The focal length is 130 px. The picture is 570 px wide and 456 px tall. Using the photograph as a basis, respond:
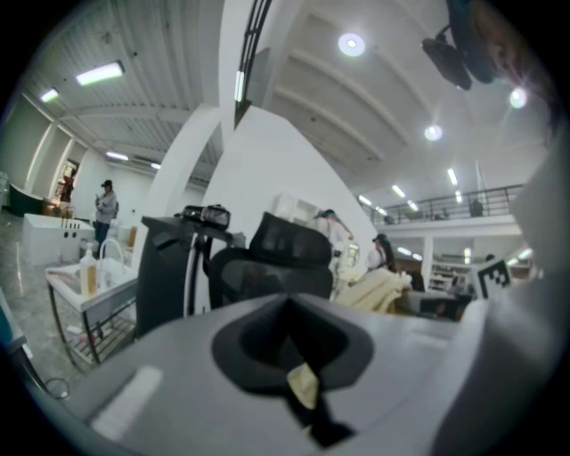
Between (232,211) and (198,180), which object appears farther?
(198,180)

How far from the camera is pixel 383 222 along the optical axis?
4.932m

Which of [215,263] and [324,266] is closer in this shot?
[215,263]

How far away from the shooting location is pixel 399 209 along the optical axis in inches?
179.12

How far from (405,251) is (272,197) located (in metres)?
5.905

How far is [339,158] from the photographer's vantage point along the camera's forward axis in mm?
5537

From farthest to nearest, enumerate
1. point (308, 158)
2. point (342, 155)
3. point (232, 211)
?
point (342, 155), point (308, 158), point (232, 211)

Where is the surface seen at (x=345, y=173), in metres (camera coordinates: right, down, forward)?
(2.880, -2.680, 5.983)

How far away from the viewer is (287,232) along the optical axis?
457mm

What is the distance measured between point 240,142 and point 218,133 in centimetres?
59.7

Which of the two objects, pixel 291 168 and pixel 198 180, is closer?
pixel 291 168

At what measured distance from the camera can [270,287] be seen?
416mm

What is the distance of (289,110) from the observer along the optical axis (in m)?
3.895

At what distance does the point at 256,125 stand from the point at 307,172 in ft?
4.595

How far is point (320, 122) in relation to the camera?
4138 mm

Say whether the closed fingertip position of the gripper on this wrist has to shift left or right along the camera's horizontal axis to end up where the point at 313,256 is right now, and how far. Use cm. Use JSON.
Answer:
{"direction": "right", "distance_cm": 10.3}

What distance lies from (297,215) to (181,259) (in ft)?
6.098

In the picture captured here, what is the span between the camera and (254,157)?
2.171m

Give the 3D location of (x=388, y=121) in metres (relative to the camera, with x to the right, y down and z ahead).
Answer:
(3.346, -3.480, 3.034)

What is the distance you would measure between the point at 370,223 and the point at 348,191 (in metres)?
0.981

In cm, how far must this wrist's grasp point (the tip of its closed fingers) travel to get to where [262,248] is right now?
29.6

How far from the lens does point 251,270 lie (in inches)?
15.39

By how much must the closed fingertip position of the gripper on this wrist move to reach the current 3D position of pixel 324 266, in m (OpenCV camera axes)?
(0.170, 0.127, 0.486)

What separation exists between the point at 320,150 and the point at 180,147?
5840 mm

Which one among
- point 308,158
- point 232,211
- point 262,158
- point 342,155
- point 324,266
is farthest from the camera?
point 342,155

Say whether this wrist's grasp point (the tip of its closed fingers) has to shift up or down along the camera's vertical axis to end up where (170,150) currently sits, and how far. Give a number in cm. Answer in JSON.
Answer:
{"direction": "up", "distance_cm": 79.6}

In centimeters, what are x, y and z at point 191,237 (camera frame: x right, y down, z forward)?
(-53.0, 5.3, 66.5)
